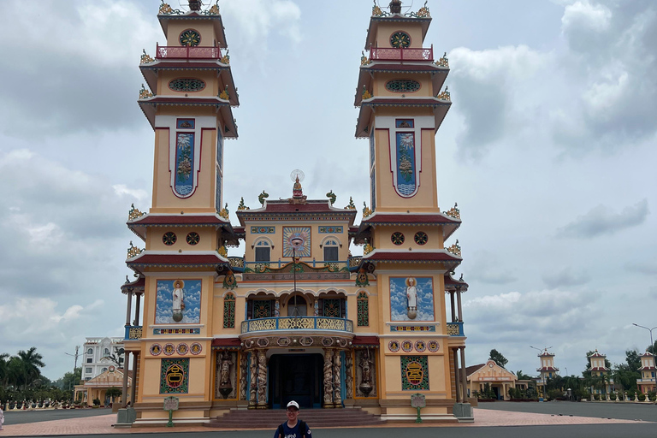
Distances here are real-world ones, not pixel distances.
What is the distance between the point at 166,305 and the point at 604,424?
2001 centimetres

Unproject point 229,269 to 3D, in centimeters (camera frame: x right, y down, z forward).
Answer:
(-491, 253, 3086)

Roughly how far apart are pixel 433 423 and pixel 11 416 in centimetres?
3204

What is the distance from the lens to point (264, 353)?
2878 cm

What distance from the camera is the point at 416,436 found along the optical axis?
2041 cm

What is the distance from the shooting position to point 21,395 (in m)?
64.8

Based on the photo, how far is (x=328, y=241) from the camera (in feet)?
108

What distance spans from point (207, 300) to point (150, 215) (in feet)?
16.9

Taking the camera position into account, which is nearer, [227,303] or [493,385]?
[227,303]

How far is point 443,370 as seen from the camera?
29312mm

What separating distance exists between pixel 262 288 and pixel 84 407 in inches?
1765

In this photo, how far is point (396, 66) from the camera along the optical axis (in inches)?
1296

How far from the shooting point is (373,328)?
99.4ft

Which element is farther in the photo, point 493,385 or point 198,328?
point 493,385

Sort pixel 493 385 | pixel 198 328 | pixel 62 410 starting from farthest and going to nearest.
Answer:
pixel 493 385 → pixel 62 410 → pixel 198 328

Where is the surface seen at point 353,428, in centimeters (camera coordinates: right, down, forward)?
(105, 867, 2575)

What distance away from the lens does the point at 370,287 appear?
30844 millimetres

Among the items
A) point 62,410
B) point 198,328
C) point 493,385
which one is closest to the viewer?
point 198,328

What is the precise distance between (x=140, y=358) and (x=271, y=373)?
6320 mm

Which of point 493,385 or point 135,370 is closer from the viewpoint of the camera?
point 135,370

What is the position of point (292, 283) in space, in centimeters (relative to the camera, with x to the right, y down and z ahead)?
(-178, 323, 3111)

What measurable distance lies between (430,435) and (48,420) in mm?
24970

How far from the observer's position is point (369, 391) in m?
29.5
